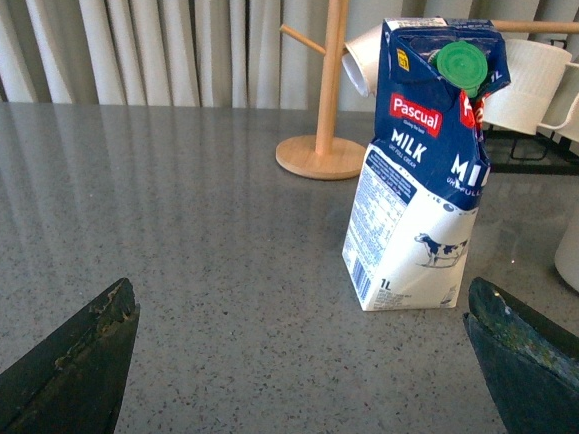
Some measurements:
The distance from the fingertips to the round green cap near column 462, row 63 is 7.7 inches.
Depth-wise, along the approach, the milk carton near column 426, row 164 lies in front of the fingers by 6.0 inches.
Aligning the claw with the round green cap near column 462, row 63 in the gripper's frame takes 4.3 inches right and 0.9 inches up.
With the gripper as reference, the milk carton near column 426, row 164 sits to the right.
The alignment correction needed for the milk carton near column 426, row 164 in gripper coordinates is 3.8 inches right and 1.5 inches down.
